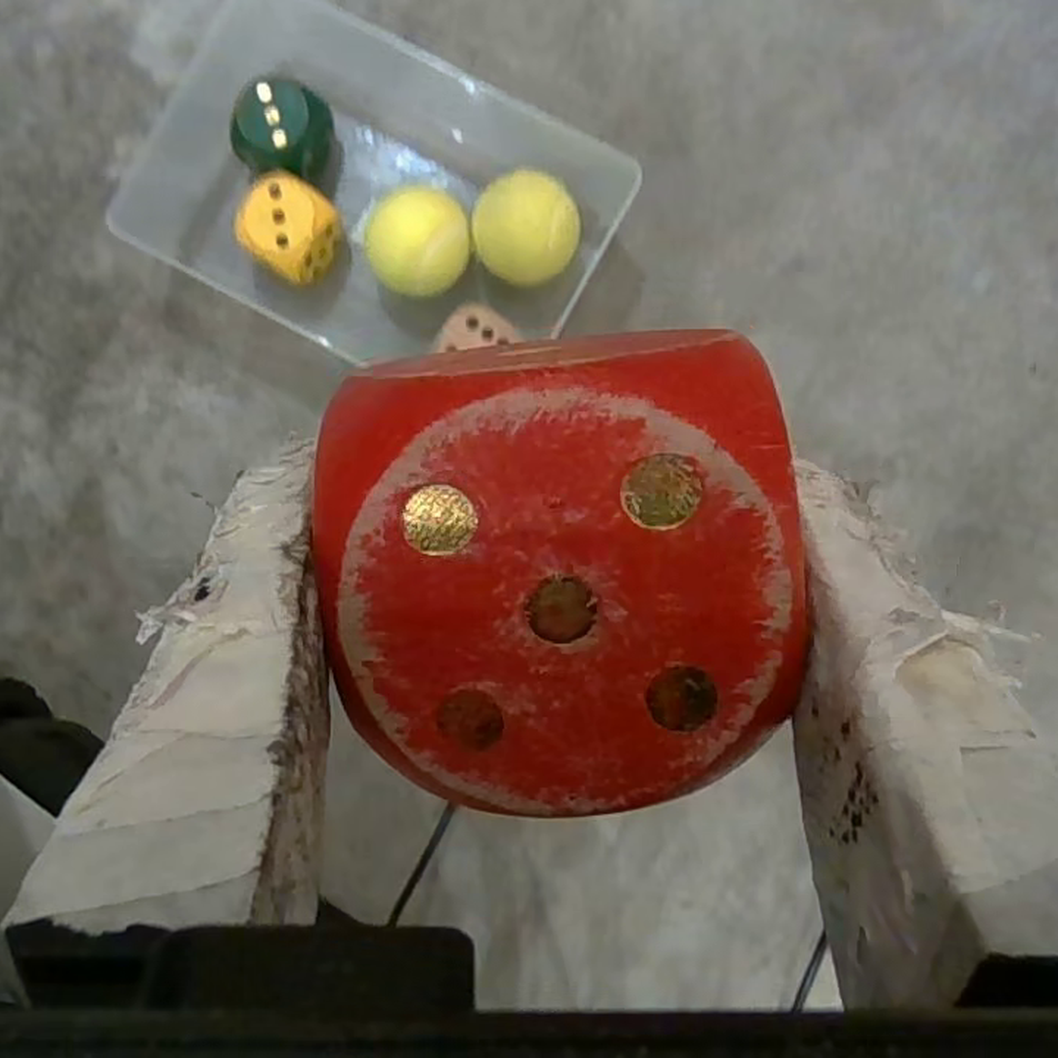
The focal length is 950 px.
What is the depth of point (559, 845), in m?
0.60
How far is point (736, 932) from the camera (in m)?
0.59
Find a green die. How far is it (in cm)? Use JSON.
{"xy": [281, 112], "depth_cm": 56.3}
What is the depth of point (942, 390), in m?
0.59
